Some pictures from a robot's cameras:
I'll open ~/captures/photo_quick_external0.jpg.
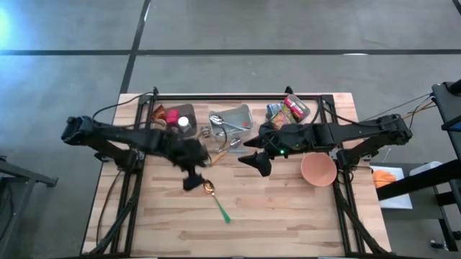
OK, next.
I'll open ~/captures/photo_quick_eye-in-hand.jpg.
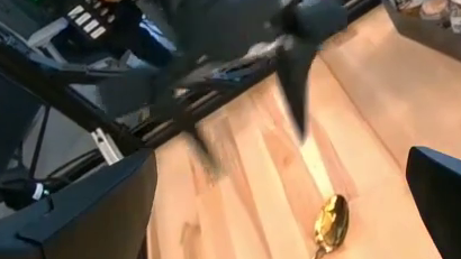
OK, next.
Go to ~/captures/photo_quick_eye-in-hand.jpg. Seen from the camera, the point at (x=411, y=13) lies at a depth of 471 mm.
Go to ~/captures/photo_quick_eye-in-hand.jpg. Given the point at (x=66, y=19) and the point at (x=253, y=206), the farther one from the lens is the point at (x=66, y=19).
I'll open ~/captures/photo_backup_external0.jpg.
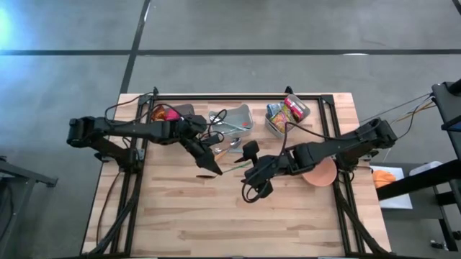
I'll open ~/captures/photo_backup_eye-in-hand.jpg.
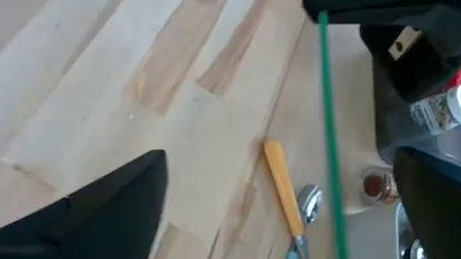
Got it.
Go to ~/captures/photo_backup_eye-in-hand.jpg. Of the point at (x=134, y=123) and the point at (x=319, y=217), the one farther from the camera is the point at (x=319, y=217).
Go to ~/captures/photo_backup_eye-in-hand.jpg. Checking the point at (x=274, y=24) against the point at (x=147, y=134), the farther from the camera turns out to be the point at (x=274, y=24).
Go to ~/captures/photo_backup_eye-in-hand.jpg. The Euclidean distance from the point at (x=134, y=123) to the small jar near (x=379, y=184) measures 265 mm.
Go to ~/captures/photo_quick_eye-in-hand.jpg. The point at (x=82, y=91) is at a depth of 609 mm.
